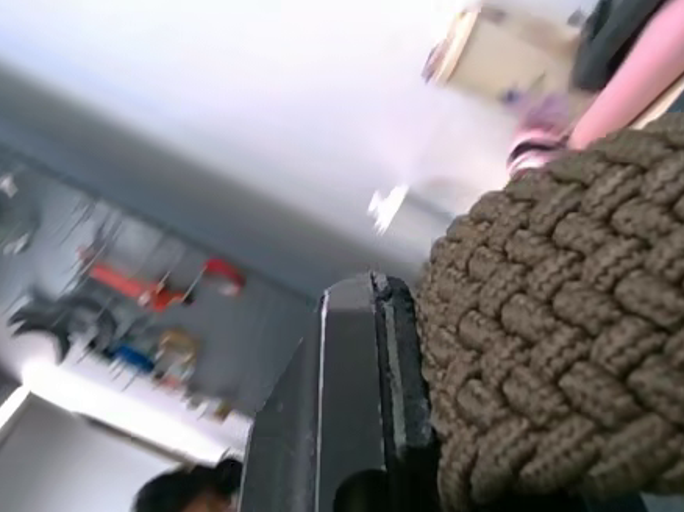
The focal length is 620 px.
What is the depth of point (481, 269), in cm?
6.7
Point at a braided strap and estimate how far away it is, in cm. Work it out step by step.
Position in the image: (650, 317)
Opposite edges: (644, 129), (666, 492)
Size in the image = sqrt((666 - 644)**2 + (492 - 129)**2) = 364 px
Real size ~ 3.6 cm
Depth = focal length * real size / size in the image = 620 * 3.6 / 364 = 6.1 cm
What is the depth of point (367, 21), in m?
0.805
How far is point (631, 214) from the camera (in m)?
0.061
